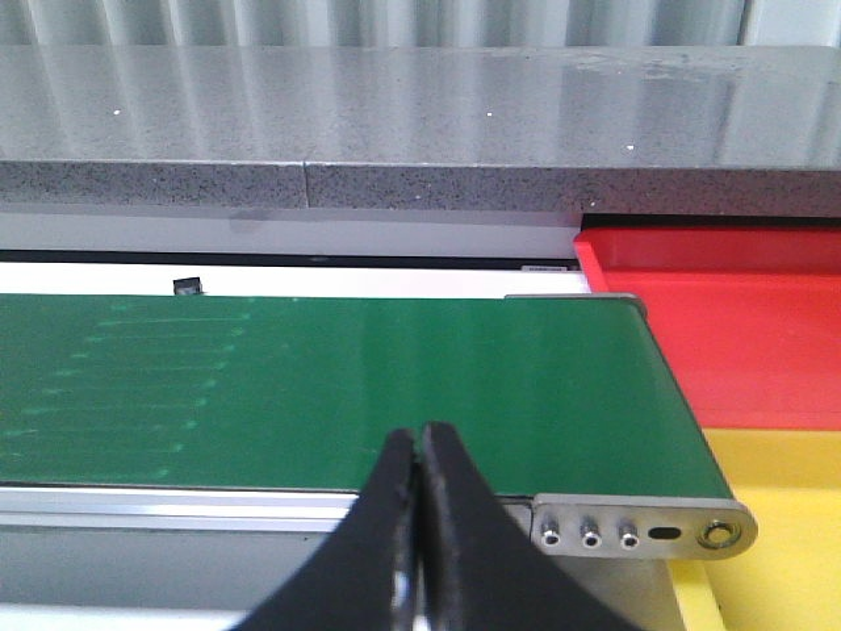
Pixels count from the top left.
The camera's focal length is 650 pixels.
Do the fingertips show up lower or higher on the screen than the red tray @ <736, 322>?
Lower.
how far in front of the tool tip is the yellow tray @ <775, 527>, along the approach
About 0.156 metres.
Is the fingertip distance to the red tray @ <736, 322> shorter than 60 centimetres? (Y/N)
Y
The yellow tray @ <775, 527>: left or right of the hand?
right
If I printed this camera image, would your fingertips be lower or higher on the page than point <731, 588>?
Higher.
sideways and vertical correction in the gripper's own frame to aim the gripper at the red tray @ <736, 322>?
0.228 metres right / 0.111 metres down.
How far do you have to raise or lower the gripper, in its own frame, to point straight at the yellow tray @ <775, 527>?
0.139 metres down.
